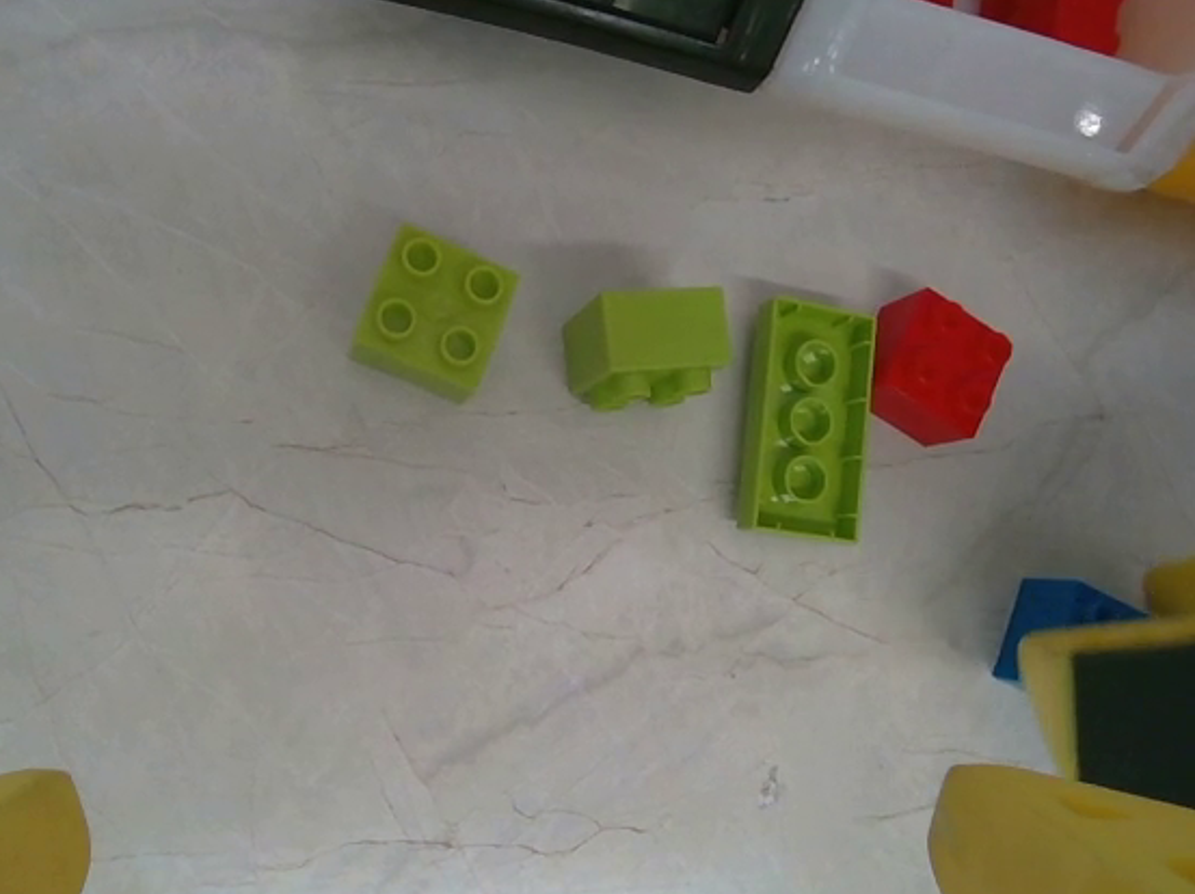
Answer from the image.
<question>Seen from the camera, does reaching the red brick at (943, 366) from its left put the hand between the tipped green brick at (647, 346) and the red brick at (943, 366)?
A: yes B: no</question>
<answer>A</answer>
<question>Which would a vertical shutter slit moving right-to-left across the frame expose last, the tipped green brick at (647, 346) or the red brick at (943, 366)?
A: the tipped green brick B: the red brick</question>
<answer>A</answer>
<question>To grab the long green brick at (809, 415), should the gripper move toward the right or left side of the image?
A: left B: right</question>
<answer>B</answer>
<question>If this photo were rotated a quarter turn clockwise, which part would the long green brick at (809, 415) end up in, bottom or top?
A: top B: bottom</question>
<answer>B</answer>
